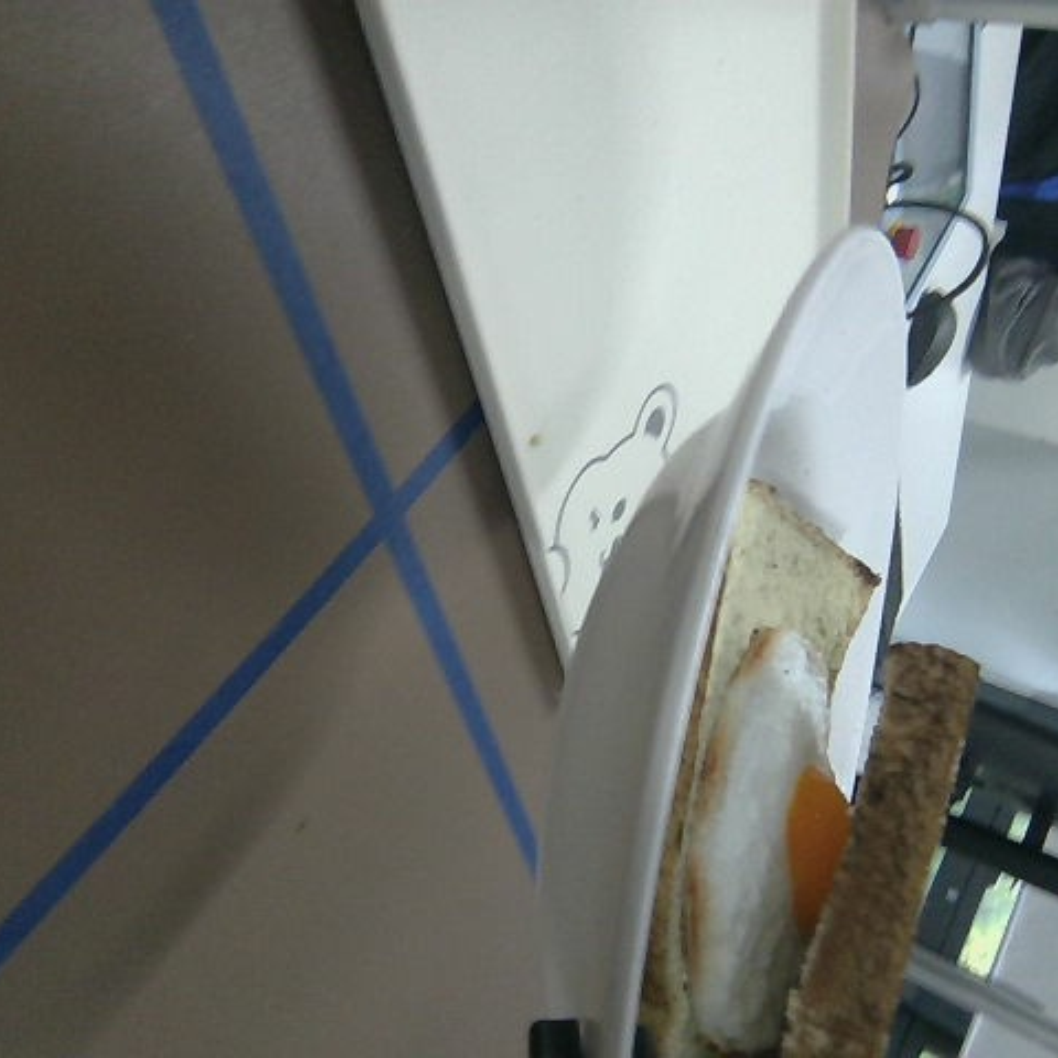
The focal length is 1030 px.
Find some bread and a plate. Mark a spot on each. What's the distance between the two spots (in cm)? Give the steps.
Bread: pixel (856, 964), depth ≈ 14.1 cm
Plate: pixel (812, 424), depth ≈ 25.1 cm
Offset in the image plane ≈ 9.0 cm
Depth offset = 25.1 - 14.1 = 11.0 cm
Distance = √(offset in the image plane² + depth offset²) = √(9.0² + 11.0²) = 14.2 cm
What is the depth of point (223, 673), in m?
0.27
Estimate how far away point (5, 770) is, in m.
0.22
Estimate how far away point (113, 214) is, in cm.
20.4
